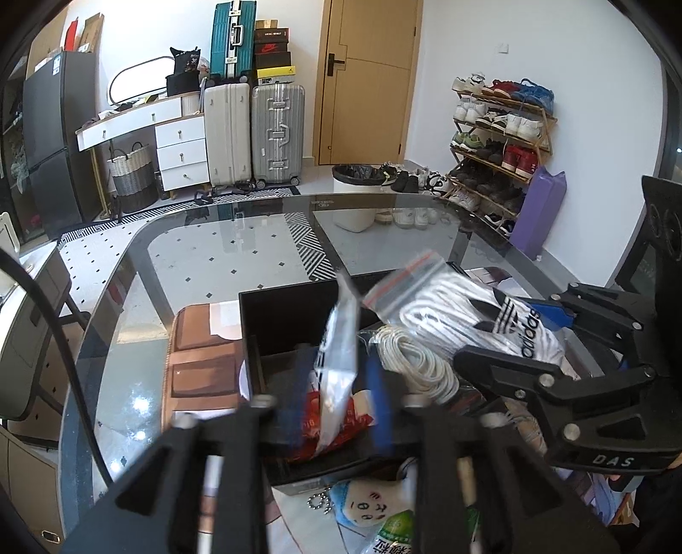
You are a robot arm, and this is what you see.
between the point at 347,134 and the point at 215,357 which is further from camera Answer: the point at 347,134
Find the depth of the point at 501,352. Answer: 0.11 m
Who's farther from the camera here, the point at 377,322 or the point at 163,147? Answer: the point at 163,147
Please compare the point at 468,203 and the point at 176,140 and say which is nearer to the camera. Answer: the point at 176,140
